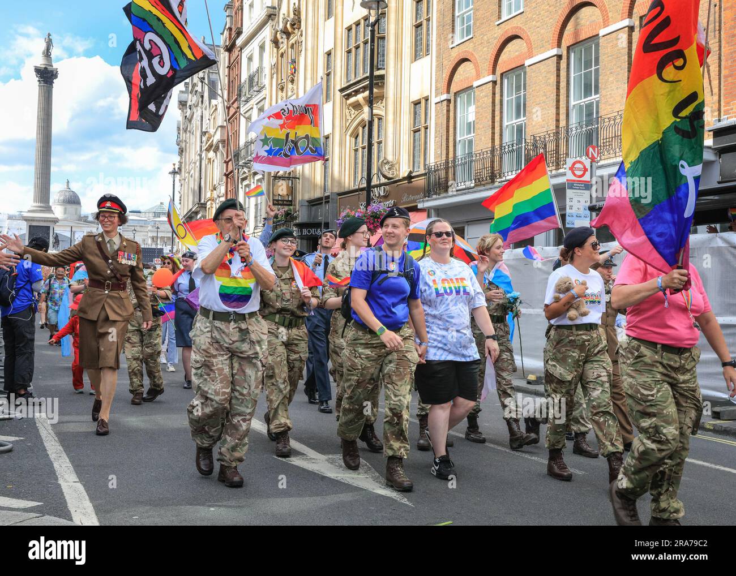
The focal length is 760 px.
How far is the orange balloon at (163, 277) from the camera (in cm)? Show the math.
Edge pixels: (151, 279), (173, 279)
Actual size ≈ 29.1 cm
Size in pixels = 173 − 151 = 22 px
Depth = focal length × actual size / size in pixels = 760 × 29.1 / 22 = 1005.3 cm
